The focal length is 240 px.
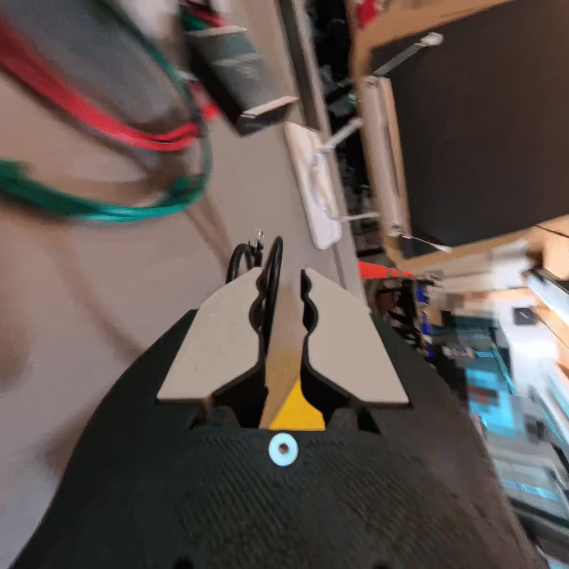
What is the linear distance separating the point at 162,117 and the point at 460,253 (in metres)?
0.43

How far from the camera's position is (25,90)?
5.12 inches

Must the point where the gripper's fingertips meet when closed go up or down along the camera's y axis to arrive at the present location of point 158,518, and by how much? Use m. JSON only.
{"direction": "down", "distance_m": 0.047}

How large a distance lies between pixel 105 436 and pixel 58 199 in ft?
0.44

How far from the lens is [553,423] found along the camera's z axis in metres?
4.99

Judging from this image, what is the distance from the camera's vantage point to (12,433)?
111 millimetres

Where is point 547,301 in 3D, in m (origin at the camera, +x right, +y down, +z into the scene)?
(4.543, 0.294, 4.119)

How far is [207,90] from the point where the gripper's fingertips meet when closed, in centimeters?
13.1

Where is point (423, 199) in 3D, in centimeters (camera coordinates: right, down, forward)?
(20.8, -12.7, 35.8)

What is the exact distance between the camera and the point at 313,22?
7.070 ft

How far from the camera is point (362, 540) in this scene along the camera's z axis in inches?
1.55

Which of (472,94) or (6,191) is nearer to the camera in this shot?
(6,191)

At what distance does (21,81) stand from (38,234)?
8.3cm

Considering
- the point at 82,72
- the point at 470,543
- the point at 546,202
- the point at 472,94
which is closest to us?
the point at 470,543

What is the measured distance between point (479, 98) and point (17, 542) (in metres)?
0.57

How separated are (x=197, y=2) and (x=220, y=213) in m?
0.15

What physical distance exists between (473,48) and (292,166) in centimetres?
27.0

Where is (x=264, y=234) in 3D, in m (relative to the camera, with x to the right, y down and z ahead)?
(-0.026, -0.064, 0.310)

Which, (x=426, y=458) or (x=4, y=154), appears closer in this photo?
(x=426, y=458)

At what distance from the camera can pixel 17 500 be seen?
0.362 ft

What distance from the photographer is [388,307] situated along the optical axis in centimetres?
441.3

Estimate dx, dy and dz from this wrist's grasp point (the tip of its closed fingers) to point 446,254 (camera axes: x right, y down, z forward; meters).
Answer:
(0.259, -0.040, 0.236)

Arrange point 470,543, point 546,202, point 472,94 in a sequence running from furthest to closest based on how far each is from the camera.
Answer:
point 546,202 → point 472,94 → point 470,543

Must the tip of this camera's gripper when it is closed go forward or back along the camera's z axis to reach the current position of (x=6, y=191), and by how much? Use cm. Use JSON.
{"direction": "back", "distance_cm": 2.9}

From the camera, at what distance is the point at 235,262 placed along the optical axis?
0.555 feet

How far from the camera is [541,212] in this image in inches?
14.15

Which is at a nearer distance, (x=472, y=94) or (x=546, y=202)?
(x=472, y=94)
